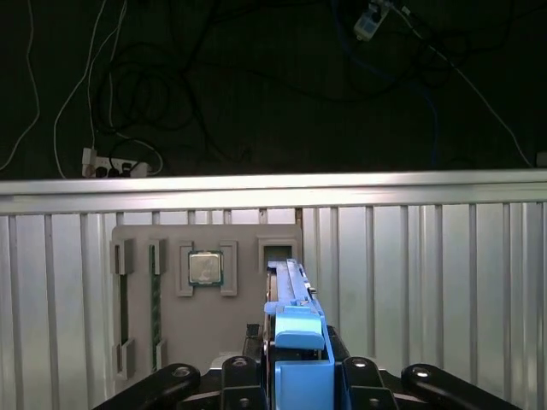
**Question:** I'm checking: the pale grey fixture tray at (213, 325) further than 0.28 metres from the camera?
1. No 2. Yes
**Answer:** 2. Yes

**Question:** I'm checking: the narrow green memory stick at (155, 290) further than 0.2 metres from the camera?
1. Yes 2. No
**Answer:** 1. Yes

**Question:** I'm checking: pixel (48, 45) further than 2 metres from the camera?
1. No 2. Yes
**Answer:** 1. No

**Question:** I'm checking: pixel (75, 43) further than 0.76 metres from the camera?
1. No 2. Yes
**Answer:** 2. Yes

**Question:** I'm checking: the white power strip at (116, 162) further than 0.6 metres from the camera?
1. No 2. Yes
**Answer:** 2. Yes

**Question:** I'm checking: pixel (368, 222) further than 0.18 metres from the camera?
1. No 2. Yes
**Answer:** 2. Yes

